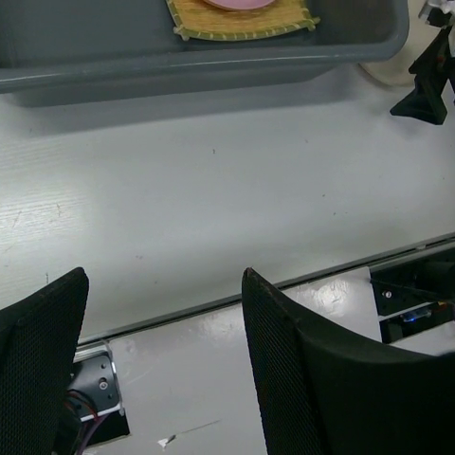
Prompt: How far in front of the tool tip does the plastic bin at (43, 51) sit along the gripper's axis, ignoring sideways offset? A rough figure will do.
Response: The plastic bin is 15 inches ahead.

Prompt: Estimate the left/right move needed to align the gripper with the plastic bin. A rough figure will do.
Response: I'd say 7 inches left.

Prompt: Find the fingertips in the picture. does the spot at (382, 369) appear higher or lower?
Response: In the picture, the spot at (382, 369) appears lower than the fingertips.

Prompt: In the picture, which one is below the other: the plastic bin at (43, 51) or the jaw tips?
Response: In the picture, the jaw tips are below the plastic bin at (43, 51).

